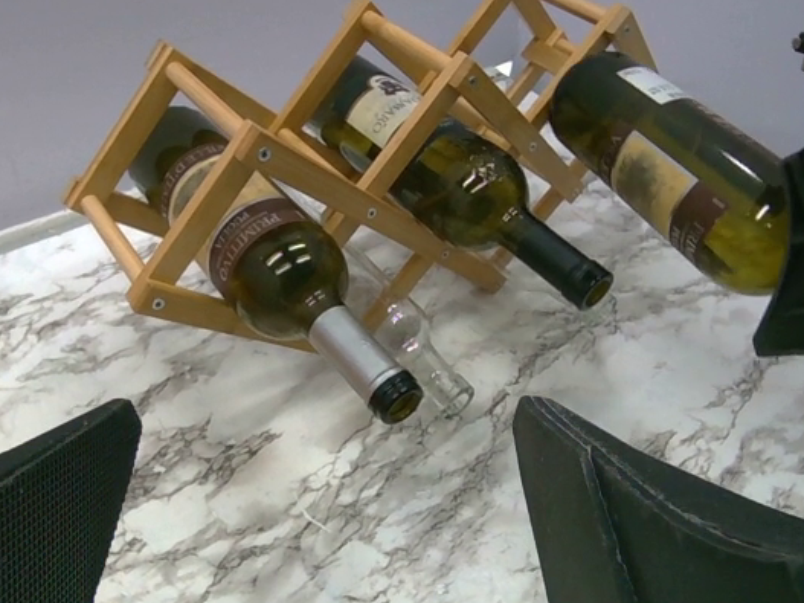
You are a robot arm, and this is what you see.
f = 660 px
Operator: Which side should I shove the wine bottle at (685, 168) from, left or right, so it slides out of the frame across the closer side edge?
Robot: left
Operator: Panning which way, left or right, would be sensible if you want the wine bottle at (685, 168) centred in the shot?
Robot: right
